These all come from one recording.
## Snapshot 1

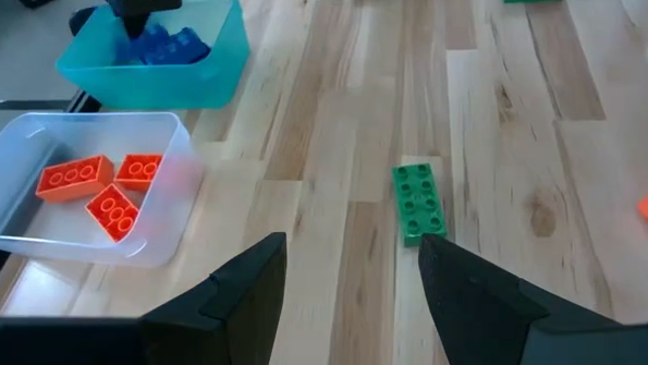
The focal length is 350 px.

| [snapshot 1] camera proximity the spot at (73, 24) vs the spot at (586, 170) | the spot at (586, 170) |
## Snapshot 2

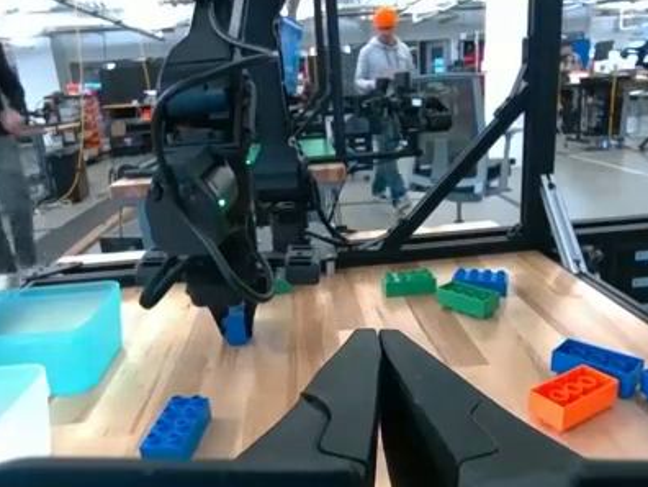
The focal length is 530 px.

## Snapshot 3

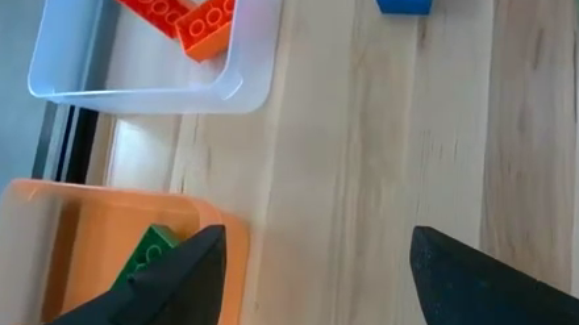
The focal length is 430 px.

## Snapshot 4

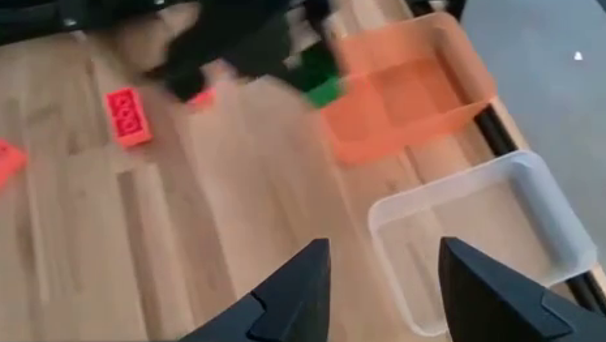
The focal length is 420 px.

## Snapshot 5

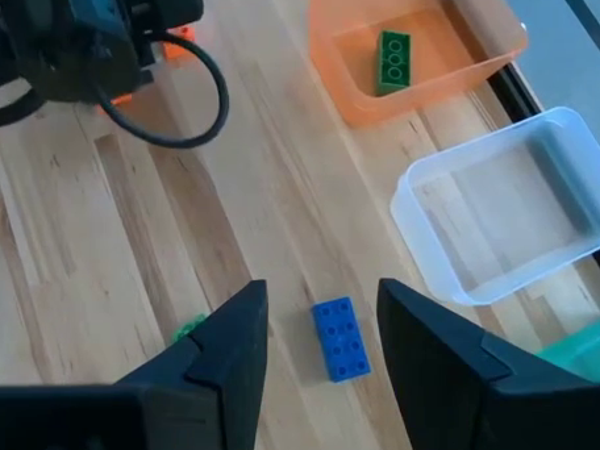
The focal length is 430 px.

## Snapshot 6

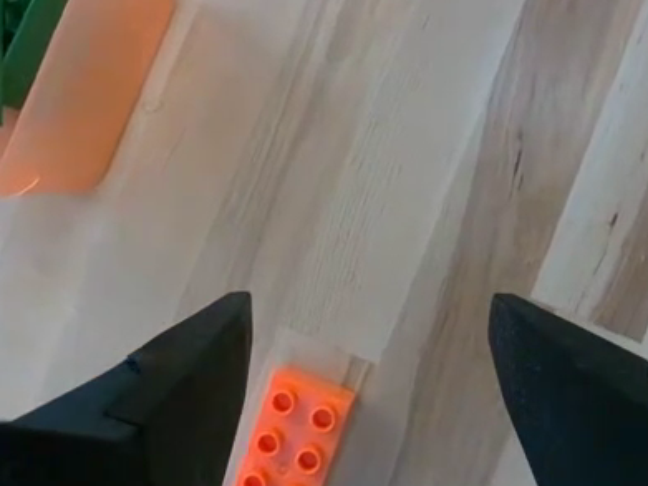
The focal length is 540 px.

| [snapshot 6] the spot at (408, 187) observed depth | 22 centimeters |
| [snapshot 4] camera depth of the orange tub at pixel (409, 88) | 51 centimeters |
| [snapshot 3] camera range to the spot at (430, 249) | 9 centimeters |
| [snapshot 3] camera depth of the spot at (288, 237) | 28 centimeters |
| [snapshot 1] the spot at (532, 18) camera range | 38 centimeters |
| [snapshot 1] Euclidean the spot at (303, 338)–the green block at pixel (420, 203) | 13 centimeters |
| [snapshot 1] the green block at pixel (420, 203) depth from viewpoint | 27 centimeters |
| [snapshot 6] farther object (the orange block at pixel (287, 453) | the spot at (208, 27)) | the spot at (208, 27) |
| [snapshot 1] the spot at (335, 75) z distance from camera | 39 centimeters |
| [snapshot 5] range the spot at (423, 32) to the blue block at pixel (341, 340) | 35 centimeters |
